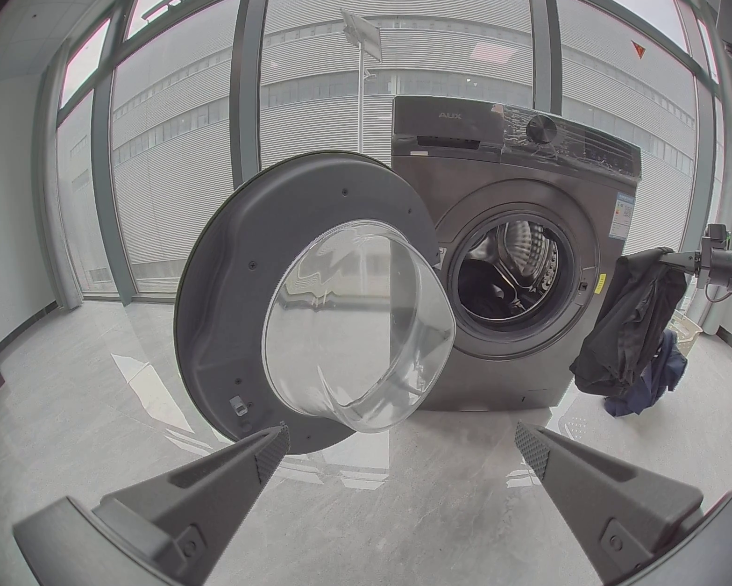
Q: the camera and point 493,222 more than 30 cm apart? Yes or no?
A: Yes
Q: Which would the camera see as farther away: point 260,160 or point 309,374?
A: Point 260,160
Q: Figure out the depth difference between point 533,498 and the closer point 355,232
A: 10.1 cm
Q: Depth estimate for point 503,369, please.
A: 59.3 cm
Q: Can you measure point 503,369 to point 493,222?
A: 41.0 cm
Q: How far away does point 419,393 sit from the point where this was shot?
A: 36.5 cm
